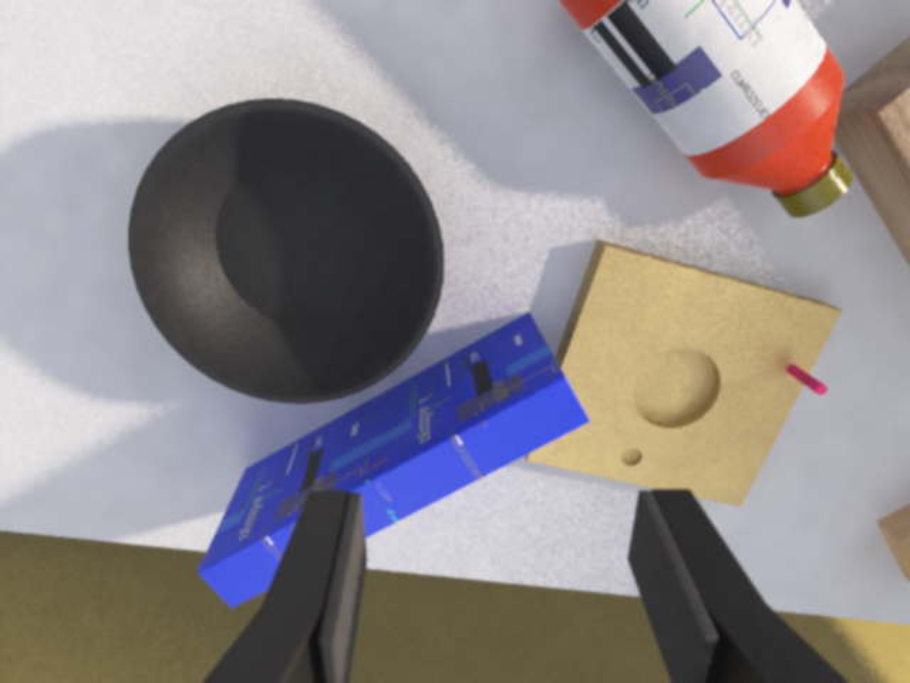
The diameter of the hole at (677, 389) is 0.05 meters.
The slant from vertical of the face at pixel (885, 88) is 0°.
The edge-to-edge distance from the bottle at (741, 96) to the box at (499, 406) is 0.10 meters.
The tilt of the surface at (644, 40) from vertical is 41°.
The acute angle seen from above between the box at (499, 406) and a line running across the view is 30°.
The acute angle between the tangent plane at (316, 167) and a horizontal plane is 0°.
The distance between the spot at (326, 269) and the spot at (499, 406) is 0.12 meters.
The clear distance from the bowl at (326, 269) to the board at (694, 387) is 0.08 meters.
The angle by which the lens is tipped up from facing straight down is 21°.
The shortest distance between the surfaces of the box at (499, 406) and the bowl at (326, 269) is 0.02 meters.
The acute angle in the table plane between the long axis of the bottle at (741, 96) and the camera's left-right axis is 45°.
